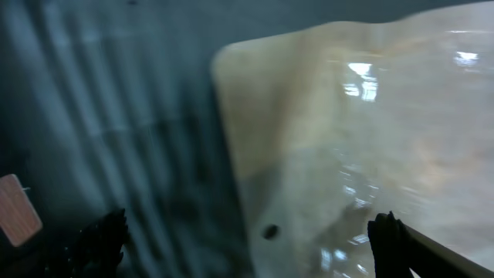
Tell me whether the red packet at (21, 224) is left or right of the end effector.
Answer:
left
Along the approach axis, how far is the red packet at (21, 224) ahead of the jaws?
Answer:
0.4 in
